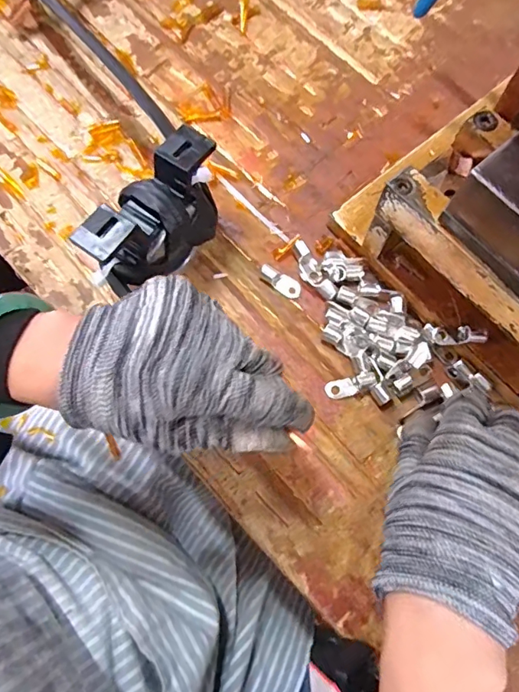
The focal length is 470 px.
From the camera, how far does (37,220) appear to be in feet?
1.157

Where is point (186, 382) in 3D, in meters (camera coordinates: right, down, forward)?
(-0.030, 0.015, 0.191)

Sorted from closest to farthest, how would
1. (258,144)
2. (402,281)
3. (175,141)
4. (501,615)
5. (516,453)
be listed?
(501,615) < (516,453) < (175,141) < (402,281) < (258,144)

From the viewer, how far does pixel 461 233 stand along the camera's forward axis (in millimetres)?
246

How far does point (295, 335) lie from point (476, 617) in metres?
0.189

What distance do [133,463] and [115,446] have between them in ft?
0.072

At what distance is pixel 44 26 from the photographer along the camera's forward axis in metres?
0.411

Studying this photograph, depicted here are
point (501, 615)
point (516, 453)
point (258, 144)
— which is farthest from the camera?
point (258, 144)

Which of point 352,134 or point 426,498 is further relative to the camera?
point 352,134

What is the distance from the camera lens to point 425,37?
40.5 centimetres

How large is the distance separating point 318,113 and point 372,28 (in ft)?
0.346

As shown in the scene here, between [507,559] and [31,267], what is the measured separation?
1.128ft

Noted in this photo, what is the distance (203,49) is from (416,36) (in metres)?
0.185

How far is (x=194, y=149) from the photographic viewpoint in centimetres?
27.4

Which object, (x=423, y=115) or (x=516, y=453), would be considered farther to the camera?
(x=423, y=115)

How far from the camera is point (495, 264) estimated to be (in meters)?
0.240

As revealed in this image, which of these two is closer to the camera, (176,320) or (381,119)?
(176,320)

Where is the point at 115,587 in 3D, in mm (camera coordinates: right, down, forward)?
(-106, 177, 344)

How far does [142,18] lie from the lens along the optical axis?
414mm

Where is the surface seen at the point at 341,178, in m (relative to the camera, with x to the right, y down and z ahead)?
(0.063, -0.130, 0.364)

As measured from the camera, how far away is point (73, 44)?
0.400 m

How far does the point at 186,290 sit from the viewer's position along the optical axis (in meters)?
0.223

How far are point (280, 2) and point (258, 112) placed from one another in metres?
0.121
